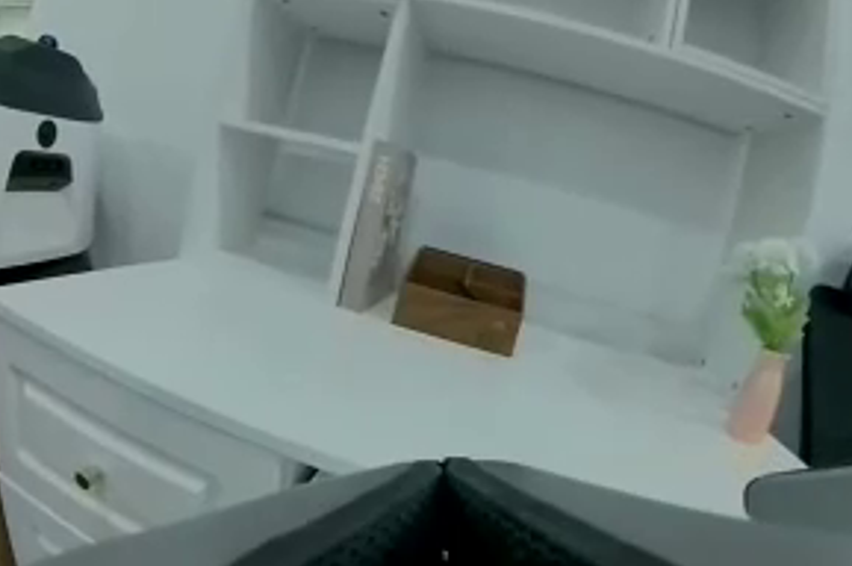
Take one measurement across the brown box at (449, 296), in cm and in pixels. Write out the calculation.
Physical size ≈ 18.1 cm
Edges: (404, 284), (520, 316)
Size in pixels = √((520 - 404)² + (316 - 284)²) = 120 px
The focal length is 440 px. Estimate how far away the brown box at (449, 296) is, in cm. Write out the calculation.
Depth = focal length × physical size / size in pixels = 440 × 18.1 / 120 = 66.4 cm
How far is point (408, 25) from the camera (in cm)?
64.4
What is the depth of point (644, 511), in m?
0.08
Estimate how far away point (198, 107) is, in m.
0.91
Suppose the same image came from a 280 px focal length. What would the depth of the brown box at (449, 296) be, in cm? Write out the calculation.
Depth = focal length × physical size / size in pixels = 280 × 18.1 / 120 = 42.2 cm
